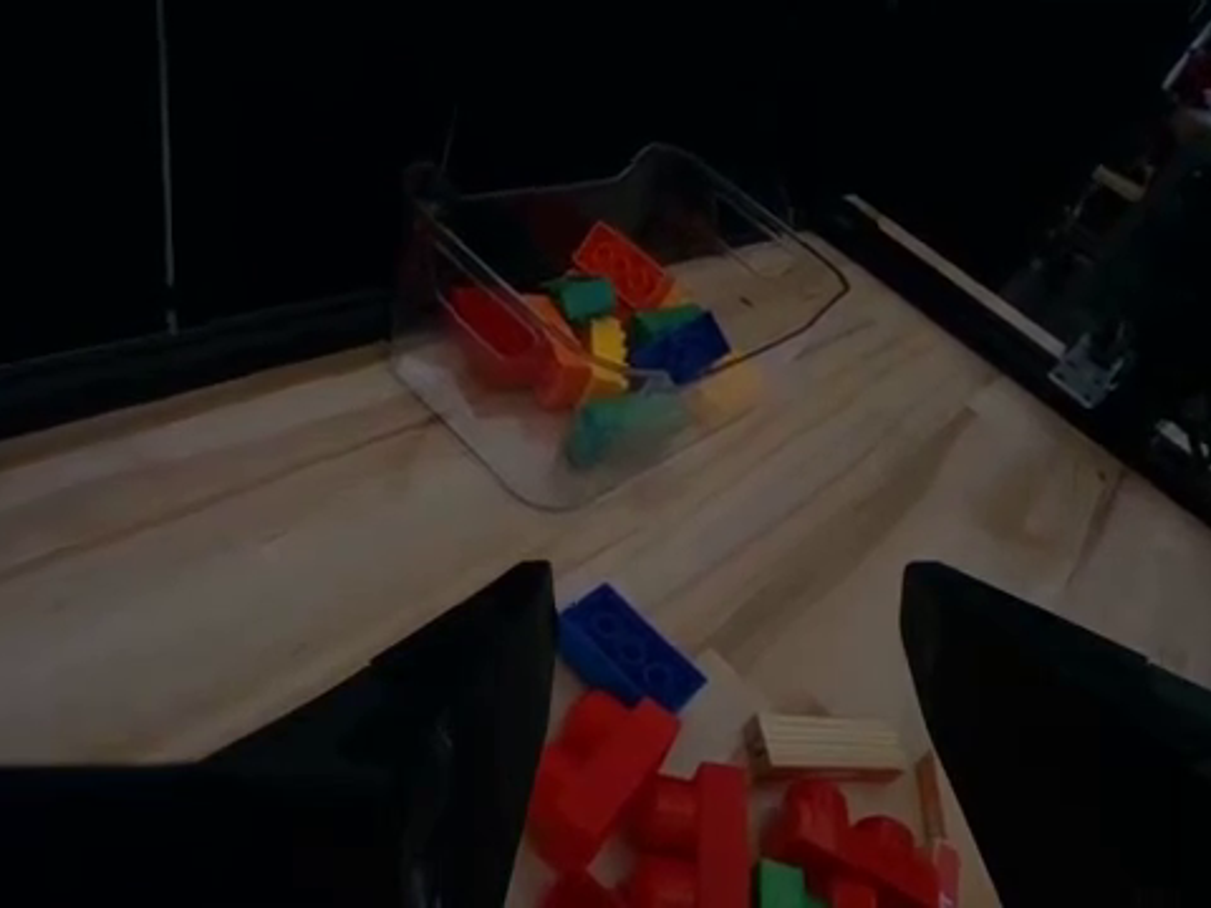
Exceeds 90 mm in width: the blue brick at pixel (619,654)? No
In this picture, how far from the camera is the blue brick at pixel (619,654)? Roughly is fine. About 354 mm
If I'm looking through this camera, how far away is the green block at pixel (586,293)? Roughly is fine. About 525 mm
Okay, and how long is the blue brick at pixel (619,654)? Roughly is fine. About 64 mm
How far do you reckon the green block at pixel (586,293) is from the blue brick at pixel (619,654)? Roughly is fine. About 259 mm
